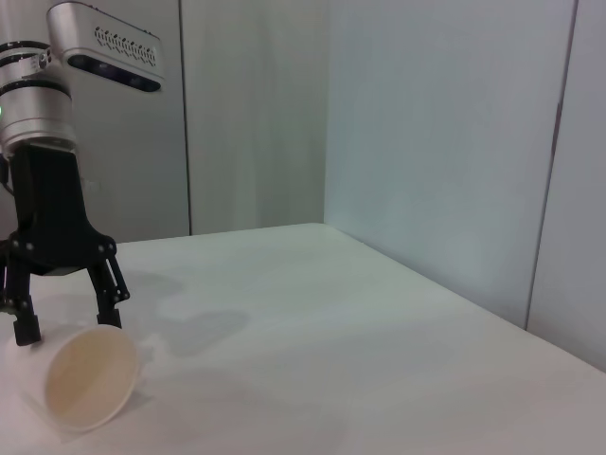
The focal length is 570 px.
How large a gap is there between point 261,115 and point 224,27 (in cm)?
30.0

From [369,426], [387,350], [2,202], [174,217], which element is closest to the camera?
[369,426]

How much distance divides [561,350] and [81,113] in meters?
1.619

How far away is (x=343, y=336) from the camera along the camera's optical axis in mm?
576

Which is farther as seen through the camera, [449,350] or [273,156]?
[273,156]

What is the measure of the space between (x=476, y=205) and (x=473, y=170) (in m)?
0.040

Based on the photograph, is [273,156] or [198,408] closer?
[198,408]

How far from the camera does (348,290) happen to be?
691mm

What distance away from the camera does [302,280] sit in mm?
719

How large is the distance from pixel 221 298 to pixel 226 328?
7.6cm

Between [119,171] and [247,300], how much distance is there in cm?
137.7

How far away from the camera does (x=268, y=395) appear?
1.532 feet

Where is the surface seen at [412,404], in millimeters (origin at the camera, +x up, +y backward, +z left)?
(-141, -465, -83)

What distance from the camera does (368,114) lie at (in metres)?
0.825

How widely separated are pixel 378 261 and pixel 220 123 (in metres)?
1.035

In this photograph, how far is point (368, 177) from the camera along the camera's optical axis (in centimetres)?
84.4

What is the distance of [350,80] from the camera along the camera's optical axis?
2.809ft

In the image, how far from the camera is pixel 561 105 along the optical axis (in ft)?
1.803

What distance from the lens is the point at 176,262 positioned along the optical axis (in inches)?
29.78

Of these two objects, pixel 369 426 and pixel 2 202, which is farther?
pixel 2 202

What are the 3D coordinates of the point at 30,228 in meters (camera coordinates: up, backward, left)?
(0.000, -0.396, 0.191)

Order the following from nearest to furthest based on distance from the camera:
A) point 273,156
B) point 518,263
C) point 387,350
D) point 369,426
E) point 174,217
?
point 369,426, point 387,350, point 518,263, point 273,156, point 174,217

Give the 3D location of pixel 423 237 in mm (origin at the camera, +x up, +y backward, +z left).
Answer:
(-11, -752, -150)
